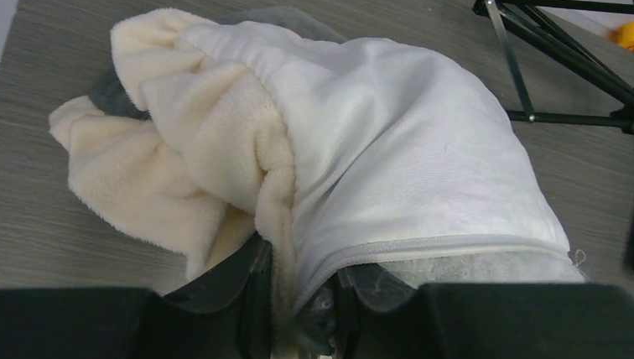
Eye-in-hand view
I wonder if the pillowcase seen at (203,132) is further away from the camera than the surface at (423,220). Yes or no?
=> yes
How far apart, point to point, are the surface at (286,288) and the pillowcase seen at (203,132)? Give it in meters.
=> 0.068 m
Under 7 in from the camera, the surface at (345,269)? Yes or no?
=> yes
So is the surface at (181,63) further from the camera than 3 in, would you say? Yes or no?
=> yes
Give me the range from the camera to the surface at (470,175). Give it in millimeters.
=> 121 mm
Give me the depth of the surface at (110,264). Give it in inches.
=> 13.4 in
